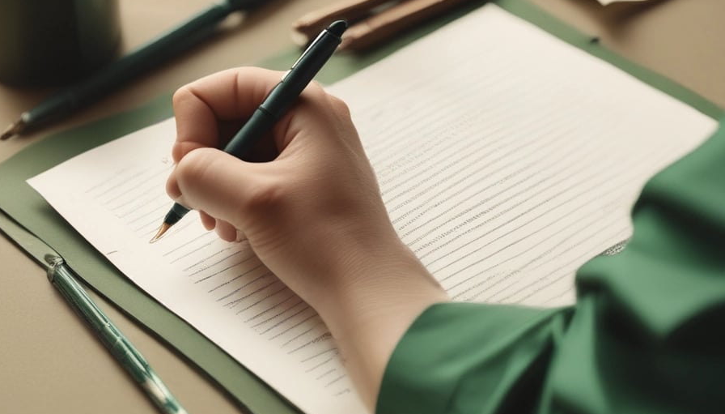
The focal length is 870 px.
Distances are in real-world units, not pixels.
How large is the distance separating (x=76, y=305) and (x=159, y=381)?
0.27 feet

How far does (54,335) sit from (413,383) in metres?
0.24

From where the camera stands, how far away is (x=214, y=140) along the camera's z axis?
2.04 ft

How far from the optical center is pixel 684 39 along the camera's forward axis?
0.82m

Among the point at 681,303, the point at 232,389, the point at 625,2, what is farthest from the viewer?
the point at 625,2

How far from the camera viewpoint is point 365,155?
2.04 feet

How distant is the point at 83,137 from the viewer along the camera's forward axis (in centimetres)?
69

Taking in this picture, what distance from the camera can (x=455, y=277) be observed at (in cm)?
60

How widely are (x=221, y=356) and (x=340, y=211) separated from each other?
0.39 feet

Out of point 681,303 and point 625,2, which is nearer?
point 681,303

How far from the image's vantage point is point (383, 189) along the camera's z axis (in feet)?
2.18

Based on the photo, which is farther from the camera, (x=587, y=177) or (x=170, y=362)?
(x=587, y=177)

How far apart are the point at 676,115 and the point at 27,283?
0.53 m

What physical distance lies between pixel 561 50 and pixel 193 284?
0.41m

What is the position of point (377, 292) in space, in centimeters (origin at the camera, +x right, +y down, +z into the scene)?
(1, 5, 53)

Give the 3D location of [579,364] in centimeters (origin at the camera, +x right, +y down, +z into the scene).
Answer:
(11, 8, 42)

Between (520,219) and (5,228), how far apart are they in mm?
375

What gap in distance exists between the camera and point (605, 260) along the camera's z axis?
438 millimetres

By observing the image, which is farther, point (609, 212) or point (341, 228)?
point (609, 212)

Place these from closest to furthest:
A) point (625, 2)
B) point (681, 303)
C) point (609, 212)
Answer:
point (681, 303), point (609, 212), point (625, 2)

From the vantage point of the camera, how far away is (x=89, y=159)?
2.20 feet

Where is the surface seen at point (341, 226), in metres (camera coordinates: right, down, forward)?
(-0.01, 0.01, 0.55)

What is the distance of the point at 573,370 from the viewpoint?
1.39ft
